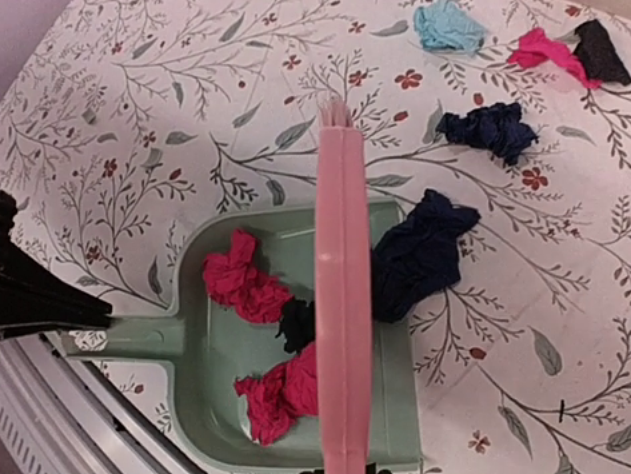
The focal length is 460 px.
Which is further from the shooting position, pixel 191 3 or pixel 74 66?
pixel 74 66

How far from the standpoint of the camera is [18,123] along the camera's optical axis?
0.48 meters

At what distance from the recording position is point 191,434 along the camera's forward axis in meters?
0.21

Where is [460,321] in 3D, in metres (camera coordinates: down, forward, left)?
(0.042, 0.220, -0.074)

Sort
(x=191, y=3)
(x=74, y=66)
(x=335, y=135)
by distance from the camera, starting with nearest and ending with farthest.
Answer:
1. (x=335, y=135)
2. (x=191, y=3)
3. (x=74, y=66)

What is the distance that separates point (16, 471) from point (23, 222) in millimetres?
240

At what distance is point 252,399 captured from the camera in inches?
8.96

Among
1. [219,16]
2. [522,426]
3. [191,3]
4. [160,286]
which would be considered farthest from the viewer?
[191,3]

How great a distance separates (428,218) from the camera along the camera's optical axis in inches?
9.19

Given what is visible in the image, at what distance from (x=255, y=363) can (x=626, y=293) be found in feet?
0.66

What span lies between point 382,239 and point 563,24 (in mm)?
194

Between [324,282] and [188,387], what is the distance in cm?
18.4

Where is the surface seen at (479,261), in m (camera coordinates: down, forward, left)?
(0.012, 0.226, -0.085)

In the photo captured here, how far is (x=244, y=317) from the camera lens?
0.24 m

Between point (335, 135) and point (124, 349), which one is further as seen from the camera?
point (124, 349)

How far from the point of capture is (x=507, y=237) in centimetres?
22.4

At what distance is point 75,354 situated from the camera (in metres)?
0.23

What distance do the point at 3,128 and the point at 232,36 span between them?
36.7 centimetres

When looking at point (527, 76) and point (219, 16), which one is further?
point (219, 16)

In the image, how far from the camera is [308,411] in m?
0.22

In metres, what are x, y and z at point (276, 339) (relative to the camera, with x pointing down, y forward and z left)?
(0.057, 0.247, 0.022)

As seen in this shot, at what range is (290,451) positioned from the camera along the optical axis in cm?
22.1

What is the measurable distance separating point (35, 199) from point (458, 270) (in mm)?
401
